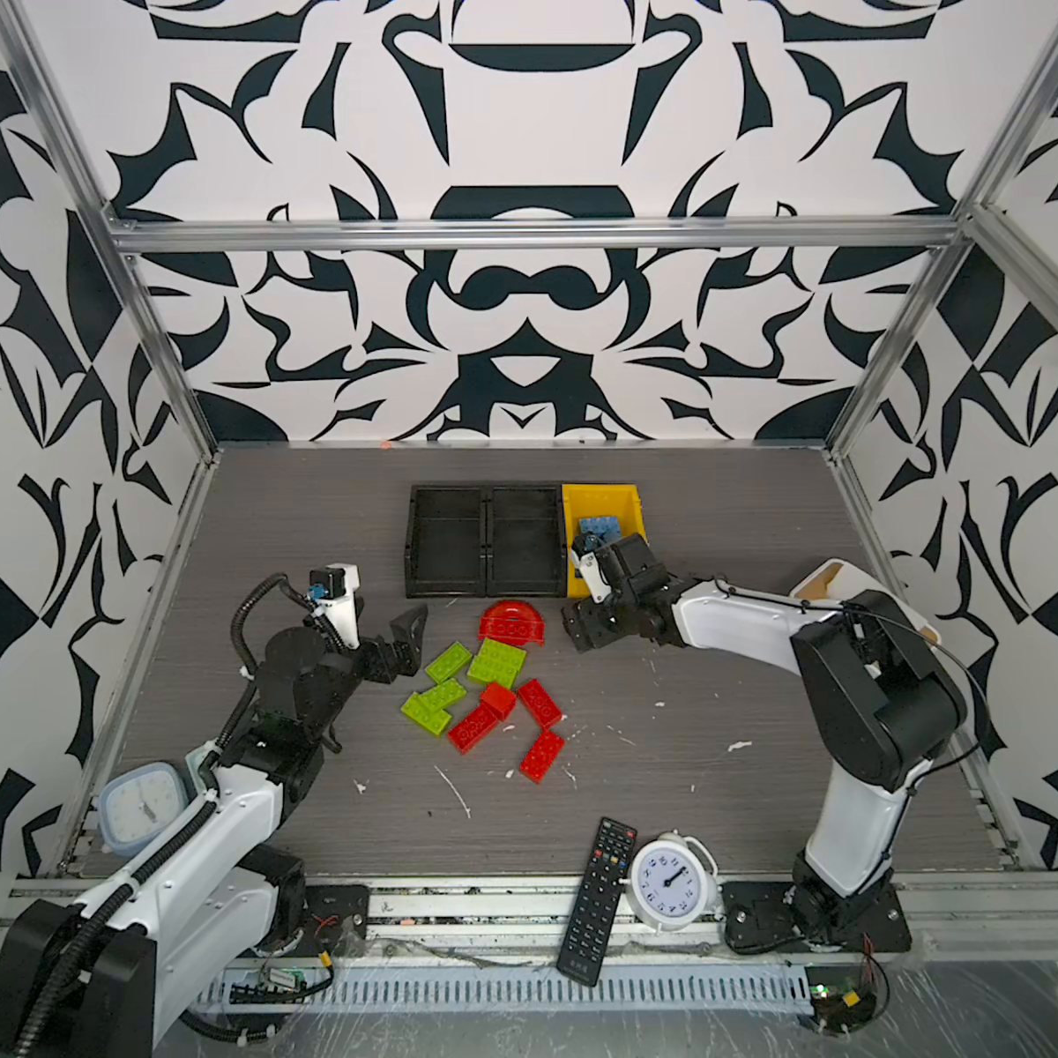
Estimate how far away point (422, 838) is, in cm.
81.6
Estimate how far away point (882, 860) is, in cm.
61.1
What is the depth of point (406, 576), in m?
1.00
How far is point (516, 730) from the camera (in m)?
0.90
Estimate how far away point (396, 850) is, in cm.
80.9
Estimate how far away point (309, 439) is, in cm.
127.7
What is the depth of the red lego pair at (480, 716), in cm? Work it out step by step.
Physical size ≈ 10.7 cm
Opposite edges: (452, 745), (509, 688)
Size in the image = √((509 - 452)² + (745 - 688)²) = 81 px
Focal length ≈ 670 px
Depth = focal length · physical size / size in the image = 670 · 10.7 / 81 = 88.5 cm
